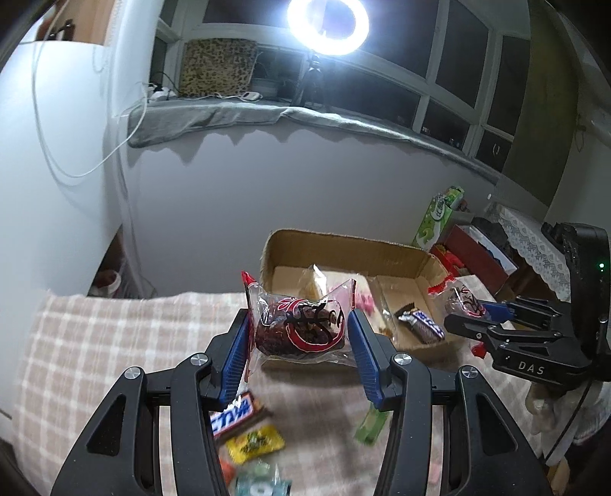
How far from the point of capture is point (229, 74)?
874 millimetres

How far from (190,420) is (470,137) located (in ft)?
7.746

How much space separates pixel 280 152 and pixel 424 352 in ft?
1.829

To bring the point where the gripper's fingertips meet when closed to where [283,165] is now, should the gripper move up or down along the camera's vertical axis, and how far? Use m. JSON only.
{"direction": "up", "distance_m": 0.276}

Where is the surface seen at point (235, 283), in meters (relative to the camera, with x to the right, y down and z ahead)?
(-0.235, 0.106, 0.822)

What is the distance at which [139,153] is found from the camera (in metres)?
0.461

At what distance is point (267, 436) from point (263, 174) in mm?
588

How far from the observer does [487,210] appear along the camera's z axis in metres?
0.971

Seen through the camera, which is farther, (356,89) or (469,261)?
(356,89)

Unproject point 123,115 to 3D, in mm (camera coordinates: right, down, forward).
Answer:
(-442, -346, 380)

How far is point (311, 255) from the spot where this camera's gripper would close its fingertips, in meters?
0.204

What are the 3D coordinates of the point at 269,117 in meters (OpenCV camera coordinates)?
(-0.078, -0.336, 0.507)

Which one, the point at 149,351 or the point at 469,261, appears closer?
the point at 149,351

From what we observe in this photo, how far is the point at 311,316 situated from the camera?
0.108 metres

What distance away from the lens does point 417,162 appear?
0.700 metres

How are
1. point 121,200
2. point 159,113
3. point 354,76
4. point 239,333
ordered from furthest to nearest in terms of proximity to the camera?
point 354,76
point 121,200
point 159,113
point 239,333

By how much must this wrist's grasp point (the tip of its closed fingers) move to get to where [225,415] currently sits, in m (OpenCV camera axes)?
(-0.064, 0.102, 0.027)

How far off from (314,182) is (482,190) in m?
0.890

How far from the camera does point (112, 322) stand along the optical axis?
20.8 cm

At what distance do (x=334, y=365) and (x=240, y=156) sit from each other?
53.3 centimetres

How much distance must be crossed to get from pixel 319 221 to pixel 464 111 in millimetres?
1763

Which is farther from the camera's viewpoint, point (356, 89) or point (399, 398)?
point (356, 89)

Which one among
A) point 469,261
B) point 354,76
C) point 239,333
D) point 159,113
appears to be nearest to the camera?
point 239,333

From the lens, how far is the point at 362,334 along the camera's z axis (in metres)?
0.094

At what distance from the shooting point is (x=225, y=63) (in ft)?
2.710

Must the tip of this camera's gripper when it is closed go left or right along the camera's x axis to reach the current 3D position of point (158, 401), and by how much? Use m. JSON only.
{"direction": "left", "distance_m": 0.050}

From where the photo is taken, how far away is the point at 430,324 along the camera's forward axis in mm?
262
